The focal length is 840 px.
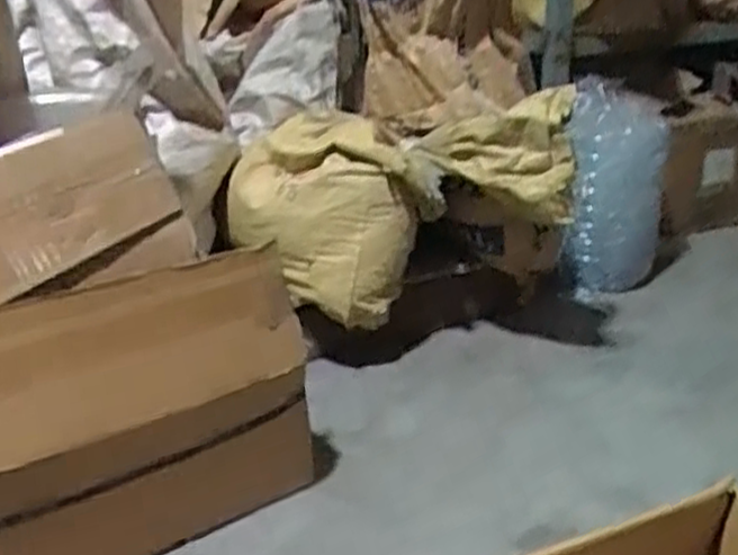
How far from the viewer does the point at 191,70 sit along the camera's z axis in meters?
1.121

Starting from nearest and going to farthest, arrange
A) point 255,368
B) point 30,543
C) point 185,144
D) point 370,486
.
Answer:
1. point 30,543
2. point 255,368
3. point 370,486
4. point 185,144

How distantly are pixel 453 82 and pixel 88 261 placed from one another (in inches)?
24.39

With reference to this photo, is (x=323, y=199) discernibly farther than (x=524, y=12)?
No

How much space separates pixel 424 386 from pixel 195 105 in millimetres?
499

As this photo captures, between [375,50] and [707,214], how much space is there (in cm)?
93.9

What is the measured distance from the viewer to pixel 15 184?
74.5 centimetres

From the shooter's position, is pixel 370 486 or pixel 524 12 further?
pixel 524 12

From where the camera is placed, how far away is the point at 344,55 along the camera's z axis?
7.055 ft

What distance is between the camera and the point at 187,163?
1.113m

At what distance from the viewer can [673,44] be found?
164.4 cm

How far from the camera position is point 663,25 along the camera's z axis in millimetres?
1603

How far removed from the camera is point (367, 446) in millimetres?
1053

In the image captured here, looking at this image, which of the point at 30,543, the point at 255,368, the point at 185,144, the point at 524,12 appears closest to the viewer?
the point at 30,543

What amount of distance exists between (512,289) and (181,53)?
0.615 metres

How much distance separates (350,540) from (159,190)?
44.1 cm

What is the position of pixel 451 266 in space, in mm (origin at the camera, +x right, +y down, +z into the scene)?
(128, -17, 1293)

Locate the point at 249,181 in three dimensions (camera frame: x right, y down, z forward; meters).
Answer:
(-0.170, -0.136, 1.195)

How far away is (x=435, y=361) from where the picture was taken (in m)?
1.244

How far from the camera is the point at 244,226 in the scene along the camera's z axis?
1.216 meters

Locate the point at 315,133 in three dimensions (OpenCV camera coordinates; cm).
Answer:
(-7.5, -20.2, 117.8)

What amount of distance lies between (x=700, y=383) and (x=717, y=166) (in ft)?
2.346

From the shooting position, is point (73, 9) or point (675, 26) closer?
point (73, 9)
